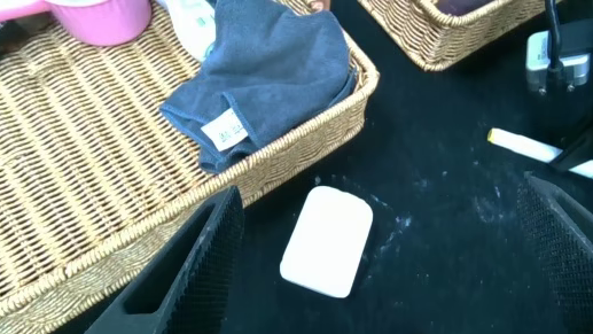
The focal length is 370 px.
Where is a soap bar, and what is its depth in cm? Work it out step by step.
Location: (322, 257)
Edges: (311, 289), (344, 191)
Apparent span = √((344 − 311)² + (289 − 191)²) = 103 px
Actual span ≈ 8.6 cm
Depth = focal length × actual span / apparent span = 370 × 8.6 / 103 = 30.9 cm
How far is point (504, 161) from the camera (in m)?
0.382
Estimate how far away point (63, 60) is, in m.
0.345
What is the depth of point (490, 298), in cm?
32.4
